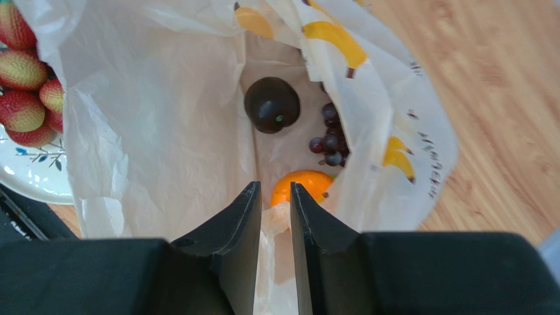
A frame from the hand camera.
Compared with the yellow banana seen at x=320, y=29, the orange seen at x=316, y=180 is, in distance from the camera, farther.
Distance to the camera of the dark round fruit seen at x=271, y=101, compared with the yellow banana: farther.
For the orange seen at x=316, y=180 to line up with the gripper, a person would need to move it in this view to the left.
